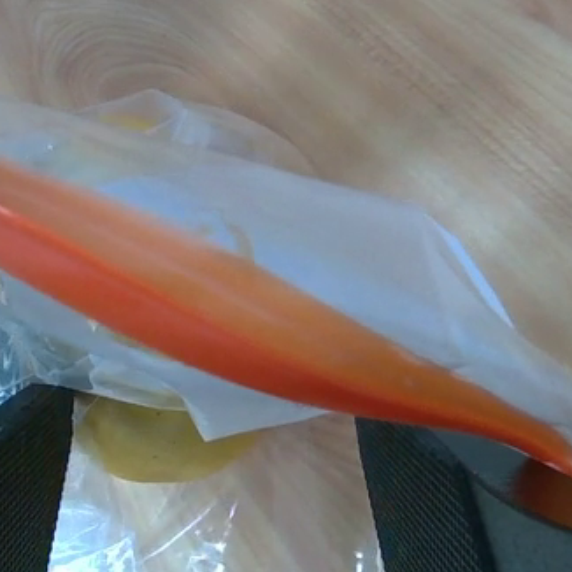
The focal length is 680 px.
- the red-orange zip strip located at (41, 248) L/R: left
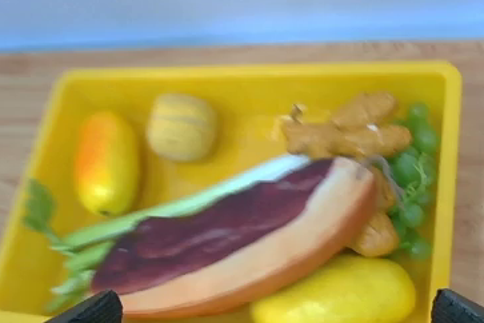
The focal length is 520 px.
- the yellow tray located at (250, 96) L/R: left
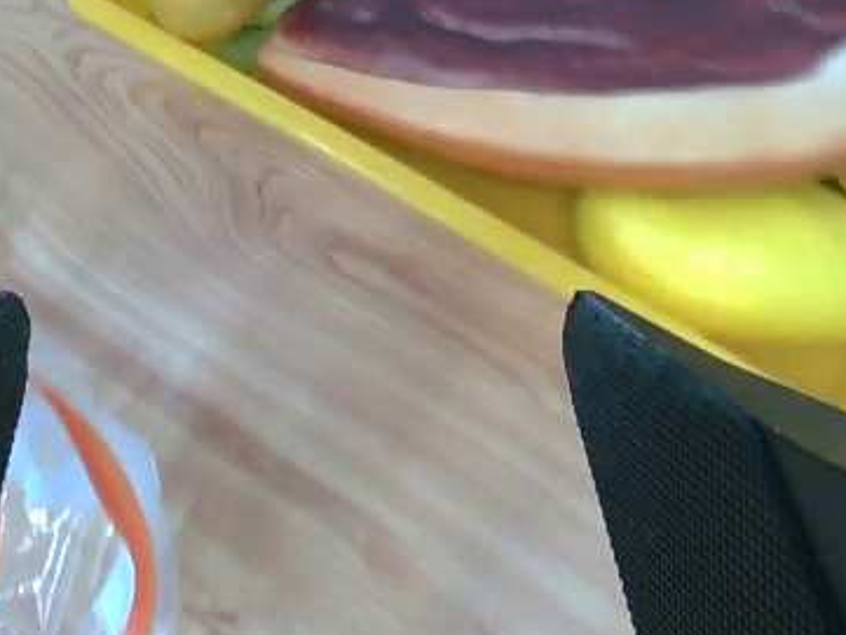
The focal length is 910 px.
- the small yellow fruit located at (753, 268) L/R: right
